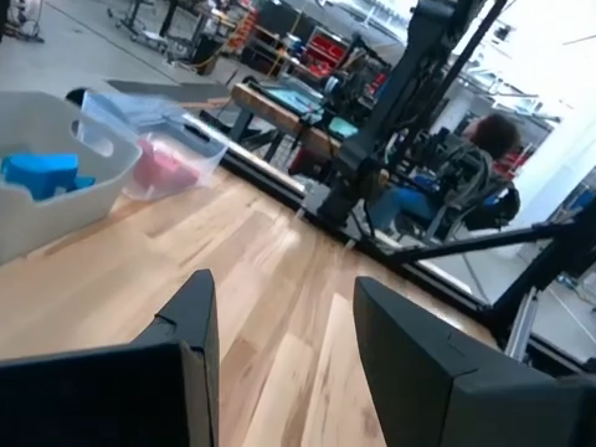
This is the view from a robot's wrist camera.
[request] Which is closer to where the photo was taken from, the blue blocks @ (45, 170) or the pink-looking red blocks @ (165, 168)?
[reply] blue blocks
[request] Would the surface at (277, 229) be more than 1600mm from the camera in this shot?
[reply] No.
[request] Estimate depth: the surface at (293, 135). (Unit: millimeters) Leave out the unit.
[reply] 1641
[request] I'm wondering how far the pink-looking red blocks @ (165, 168) is from the surface at (293, 135). (Unit: millimeters) Leave out the unit.
[reply] 1187
[request] depth of the surface at (250, 332)
(Unit: millimeters) Leave out the unit.
[reply] 397
[request] Give the depth of the surface at (106, 365) relative to the camera. (Unit: millimeters) Leave out the unit.
[reply] 38
